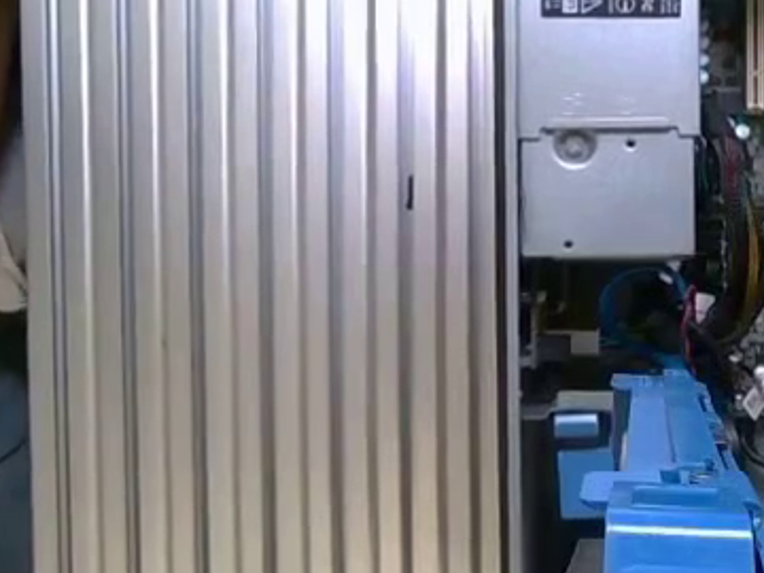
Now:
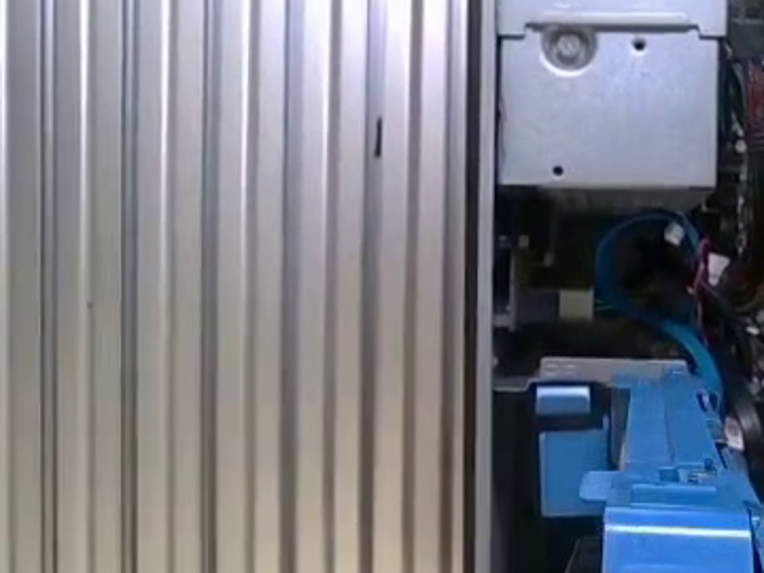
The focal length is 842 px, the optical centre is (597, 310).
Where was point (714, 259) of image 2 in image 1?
[700, 298]
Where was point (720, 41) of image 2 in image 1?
[695, 138]
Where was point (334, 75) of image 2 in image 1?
[370, 140]
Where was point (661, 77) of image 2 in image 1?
[648, 169]
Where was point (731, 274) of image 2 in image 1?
[715, 311]
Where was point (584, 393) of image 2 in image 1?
[594, 419]
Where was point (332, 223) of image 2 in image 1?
[371, 269]
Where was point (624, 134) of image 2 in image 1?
[621, 214]
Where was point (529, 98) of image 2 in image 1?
[544, 187]
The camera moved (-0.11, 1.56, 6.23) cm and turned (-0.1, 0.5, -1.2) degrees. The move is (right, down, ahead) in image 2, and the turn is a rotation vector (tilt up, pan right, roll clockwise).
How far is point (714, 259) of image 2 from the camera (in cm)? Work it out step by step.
In image 1: (700, 298)
Lens distortion: small
Without the rotation = (700, 298) rotated by (0.1, -0.5, 1.2) degrees = (693, 299)
Parallax in y = 299 − 259 = 40 px
Pixels from centre = 299 − 310 = -11 px
Depth = (focal length × move down − pixels from centre × move ahead) / parallax = (842 × 1.56 − (-11) × 6.23) / 40 = (1313.52 − (-68.53)) / 40 = 1382.05 / 40 = 34.6 cm
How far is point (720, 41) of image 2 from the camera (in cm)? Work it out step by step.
In image 1: (695, 138)
Lens distortion: small
Without the rotation = (695, 138) rotated by (0.1, -0.5, 1.2) degrees = (691, 139)
Parallax in y = 139 − 41 = 98 px
Pixels from centre = 139 − 310 = -171 px
Depth = (focal length × move down − pixels from centre × move ahead) / parallax = (842 × 1.56 − (-171) × 6.23) / 98 = (1313.52 − (-1065.33)) / 98 = 2378.85 / 98 = 24.3 cm
